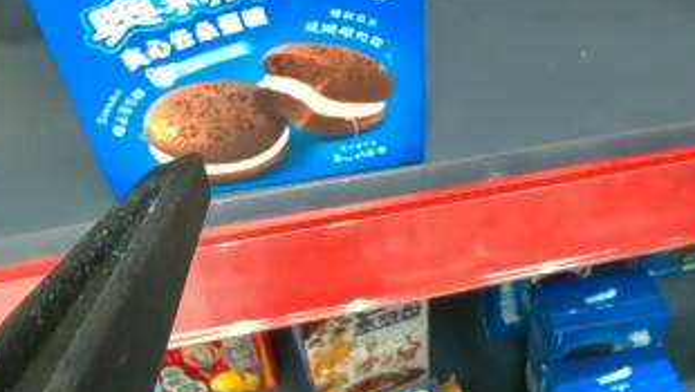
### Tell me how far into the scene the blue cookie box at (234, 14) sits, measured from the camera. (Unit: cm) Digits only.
22.1

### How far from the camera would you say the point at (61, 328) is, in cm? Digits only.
9.2

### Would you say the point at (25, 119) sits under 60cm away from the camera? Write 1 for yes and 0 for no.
1

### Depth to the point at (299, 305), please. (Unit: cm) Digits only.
27.2

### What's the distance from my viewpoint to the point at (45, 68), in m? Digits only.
0.335

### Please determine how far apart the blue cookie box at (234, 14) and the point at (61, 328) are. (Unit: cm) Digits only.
14.6

